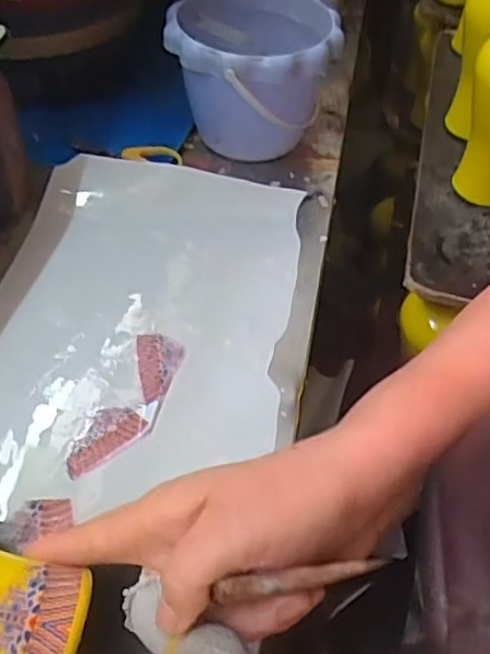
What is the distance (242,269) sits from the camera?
550 mm

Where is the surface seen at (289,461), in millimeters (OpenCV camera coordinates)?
(18, 55, 260)

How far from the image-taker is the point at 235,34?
67.9 centimetres

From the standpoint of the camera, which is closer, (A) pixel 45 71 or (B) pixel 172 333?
(B) pixel 172 333

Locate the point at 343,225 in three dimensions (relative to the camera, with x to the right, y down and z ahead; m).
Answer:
(0.186, -0.185, 1.253)

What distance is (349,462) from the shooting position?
0.258m

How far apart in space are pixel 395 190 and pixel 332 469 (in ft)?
3.650

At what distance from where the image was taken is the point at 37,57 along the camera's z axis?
2.123ft

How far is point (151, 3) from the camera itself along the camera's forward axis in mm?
698

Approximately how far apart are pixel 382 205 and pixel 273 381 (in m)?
0.860

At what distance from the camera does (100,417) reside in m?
0.446

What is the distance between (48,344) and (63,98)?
33.3cm

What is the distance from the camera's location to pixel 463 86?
31.77 inches

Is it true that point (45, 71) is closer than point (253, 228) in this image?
No

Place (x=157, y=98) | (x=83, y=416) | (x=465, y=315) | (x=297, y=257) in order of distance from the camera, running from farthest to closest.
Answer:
(x=157, y=98) → (x=297, y=257) → (x=83, y=416) → (x=465, y=315)

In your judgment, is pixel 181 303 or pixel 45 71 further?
pixel 45 71

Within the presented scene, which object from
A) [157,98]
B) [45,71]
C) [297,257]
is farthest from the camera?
[157,98]

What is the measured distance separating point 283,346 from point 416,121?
3.357ft

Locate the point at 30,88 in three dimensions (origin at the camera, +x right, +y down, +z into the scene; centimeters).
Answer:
(-21.0, -22.9, 67.3)

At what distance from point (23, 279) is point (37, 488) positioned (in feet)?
0.635

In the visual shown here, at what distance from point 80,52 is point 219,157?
16.5cm

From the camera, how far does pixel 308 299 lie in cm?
53.8

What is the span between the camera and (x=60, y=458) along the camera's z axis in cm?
42.4
